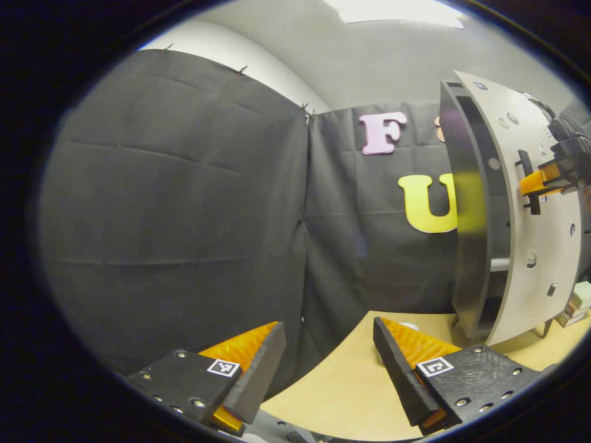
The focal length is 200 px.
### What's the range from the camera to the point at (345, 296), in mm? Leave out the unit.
968

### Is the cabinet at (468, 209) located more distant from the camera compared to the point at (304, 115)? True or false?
False.

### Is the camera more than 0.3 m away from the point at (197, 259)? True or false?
True.

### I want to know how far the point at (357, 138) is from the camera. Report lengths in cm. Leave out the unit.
104.0

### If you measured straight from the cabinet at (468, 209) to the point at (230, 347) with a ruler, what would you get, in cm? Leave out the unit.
66.9

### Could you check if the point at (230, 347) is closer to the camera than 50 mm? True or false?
False.

